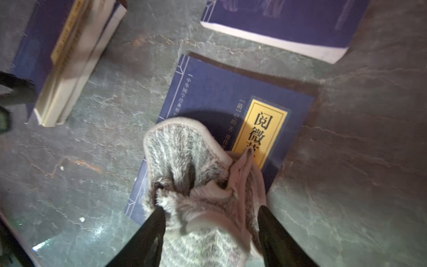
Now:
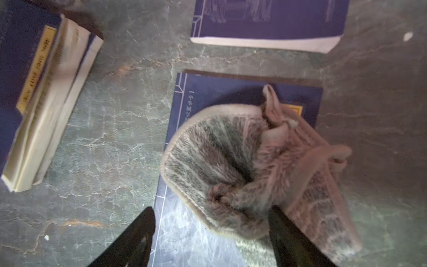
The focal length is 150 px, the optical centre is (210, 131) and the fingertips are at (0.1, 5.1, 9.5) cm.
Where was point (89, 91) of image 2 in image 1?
[109, 55]
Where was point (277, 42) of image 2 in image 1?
[282, 42]
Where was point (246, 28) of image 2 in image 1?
[254, 21]
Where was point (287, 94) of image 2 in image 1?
[278, 97]
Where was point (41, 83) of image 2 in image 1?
[70, 39]
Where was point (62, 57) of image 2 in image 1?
[89, 19]
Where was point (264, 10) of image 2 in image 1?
[276, 5]
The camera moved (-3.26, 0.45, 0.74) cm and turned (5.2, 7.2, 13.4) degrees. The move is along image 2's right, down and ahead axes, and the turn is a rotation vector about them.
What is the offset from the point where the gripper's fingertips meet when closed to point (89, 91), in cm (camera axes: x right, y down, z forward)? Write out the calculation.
Same point in image 1: (109, 55)
Lens distortion: small
Corrected for the turn = (109, 55) rotated by (-5.2, -7.2, -13.4) degrees = (68, 93)
Disparity in x = 68 - 89 = -21 px
Pixels from centre = 68 - 210 = -142 px
Depth = (focal length · move right - pixels from centre · move ahead) / disparity = (150 · (-3.26) - (-142) · 0.74) / (-21) = (-489 - (-105.08)) / (-21) = -383.92 / (-21) = 18.3 cm
Right of the camera ≈ -14.8 cm
Down from the camera ≈ -4.5 cm
Offset = (right, down, depth) - fingertips = (-14.8, -4.5, 18.3) - (0.1, 5.1, 9.5) = (-14.9, -9.6, 8.8) cm
Would closing now pinch that exact spot? no
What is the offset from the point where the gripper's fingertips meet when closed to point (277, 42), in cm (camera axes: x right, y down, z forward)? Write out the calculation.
Same point in image 1: (282, 42)
Lens distortion: small
Corrected for the turn = (282, 42) rotated by (-5.2, -7.2, -13.4) degrees = (239, 52)
Disparity in x = 239 - 277 = -38 px
Pixels from centre = 239 - 210 = 29 px
Depth = (focal length · move right - pixels from centre · move ahead) / disparity = (150 · (-3.26) - 29 · 0.74) / (-38) = (-489 - 21.46) / (-38) = -510.46 / (-38) = 13.4 cm
Right of the camera ≈ 6.0 cm
Down from the camera ≈ -7.4 cm
Offset = (right, down, depth) - fingertips = (6.0, -7.4, 13.4) - (0.1, 5.1, 9.5) = (5.9, -12.5, 3.9) cm
Would closing now pinch that exact spot? no
